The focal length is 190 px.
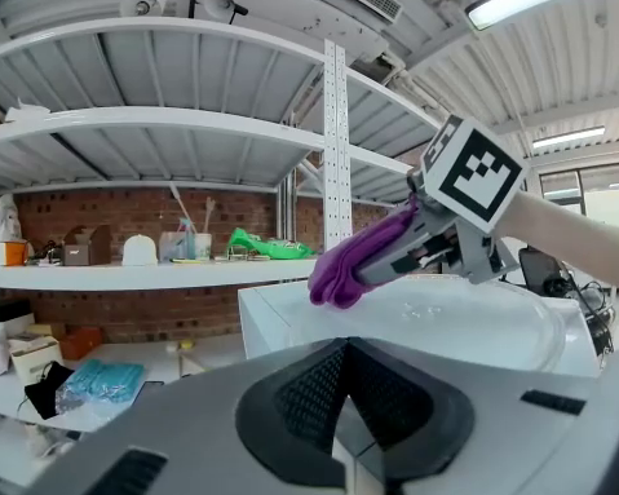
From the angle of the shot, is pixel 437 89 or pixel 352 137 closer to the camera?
pixel 352 137

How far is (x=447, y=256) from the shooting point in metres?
0.169

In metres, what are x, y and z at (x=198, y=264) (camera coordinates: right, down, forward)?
(-0.281, 0.042, 0.473)

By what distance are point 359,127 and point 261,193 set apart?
0.779m

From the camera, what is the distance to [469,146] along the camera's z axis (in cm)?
9.5

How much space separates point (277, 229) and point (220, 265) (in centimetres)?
69.0

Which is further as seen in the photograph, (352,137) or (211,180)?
(352,137)

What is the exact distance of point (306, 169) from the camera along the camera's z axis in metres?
0.817

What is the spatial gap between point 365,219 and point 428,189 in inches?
58.58

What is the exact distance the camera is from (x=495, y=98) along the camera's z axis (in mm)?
1400

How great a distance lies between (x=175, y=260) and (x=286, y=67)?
0.891 metres

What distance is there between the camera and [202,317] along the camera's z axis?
105.3 centimetres

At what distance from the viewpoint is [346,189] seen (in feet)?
2.155

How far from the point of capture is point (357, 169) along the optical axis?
2.910 feet

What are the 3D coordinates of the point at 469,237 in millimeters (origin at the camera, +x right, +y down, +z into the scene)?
(127, -8, 123)

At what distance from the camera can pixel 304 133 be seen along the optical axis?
587mm

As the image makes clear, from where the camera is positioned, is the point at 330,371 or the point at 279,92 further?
the point at 279,92

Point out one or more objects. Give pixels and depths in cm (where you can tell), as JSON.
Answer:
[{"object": "plate", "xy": [486, 323]}, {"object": "cloth", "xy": [349, 265], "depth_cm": 20.8}]
